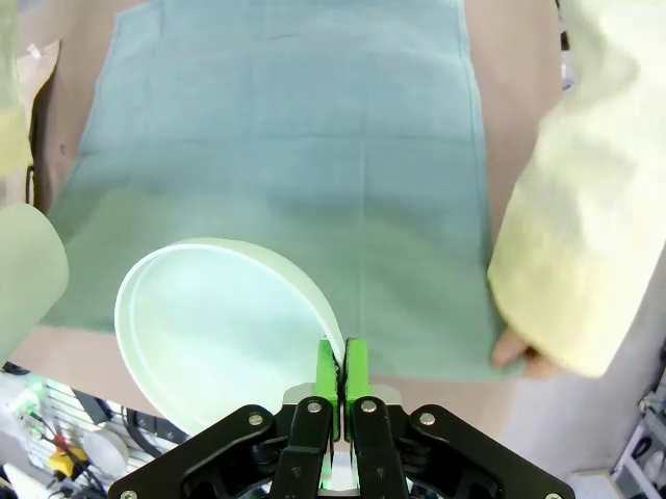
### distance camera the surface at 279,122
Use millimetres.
347 mm

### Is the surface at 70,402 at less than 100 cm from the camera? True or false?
True

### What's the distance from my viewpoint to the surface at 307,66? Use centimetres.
33.8 cm

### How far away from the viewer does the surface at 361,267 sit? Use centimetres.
32.3 cm

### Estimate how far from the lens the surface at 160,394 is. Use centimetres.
17.6 cm

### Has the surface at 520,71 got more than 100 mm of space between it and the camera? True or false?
True

